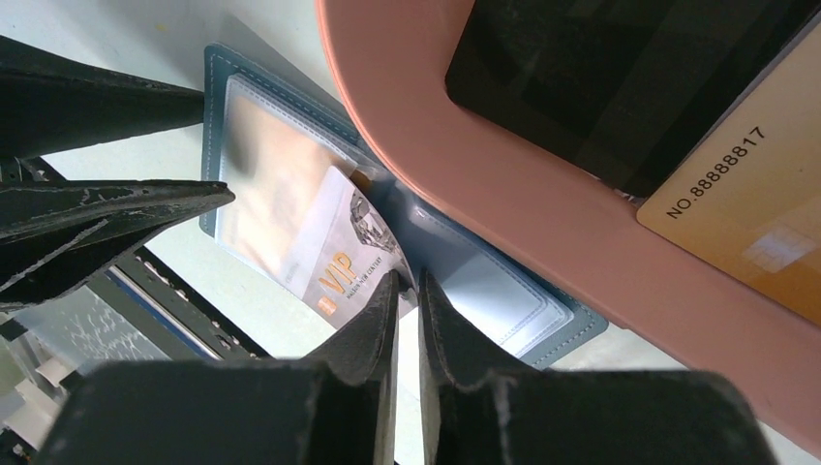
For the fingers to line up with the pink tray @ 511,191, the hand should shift 0.9 inches to the right.
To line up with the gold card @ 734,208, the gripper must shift right.
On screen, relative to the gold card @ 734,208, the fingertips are lower.
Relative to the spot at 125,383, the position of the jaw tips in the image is higher.
